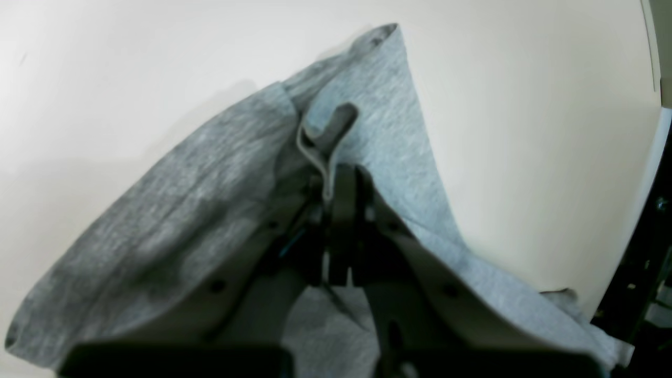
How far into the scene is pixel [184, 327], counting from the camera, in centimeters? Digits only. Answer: 5.4
